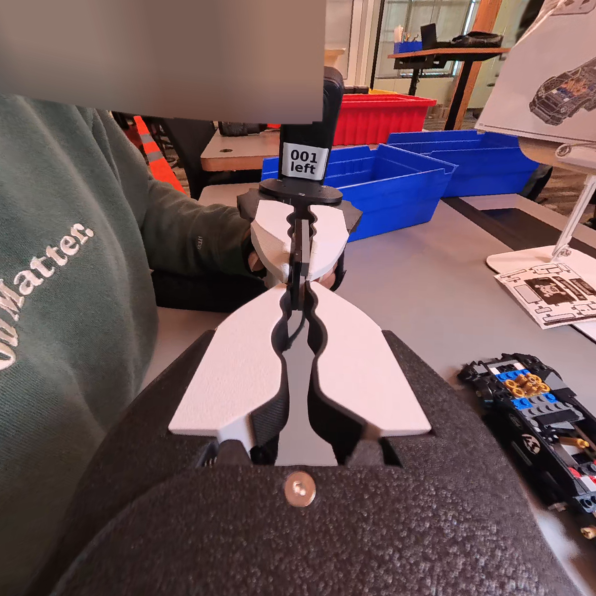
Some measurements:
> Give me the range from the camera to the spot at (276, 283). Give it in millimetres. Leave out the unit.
203
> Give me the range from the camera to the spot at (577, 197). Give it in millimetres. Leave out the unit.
2440
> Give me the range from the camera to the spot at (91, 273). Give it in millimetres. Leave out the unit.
212
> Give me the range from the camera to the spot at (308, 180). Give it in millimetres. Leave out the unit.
254
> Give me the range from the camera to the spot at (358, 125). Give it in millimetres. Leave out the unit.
750
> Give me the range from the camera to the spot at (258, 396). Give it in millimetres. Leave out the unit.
71
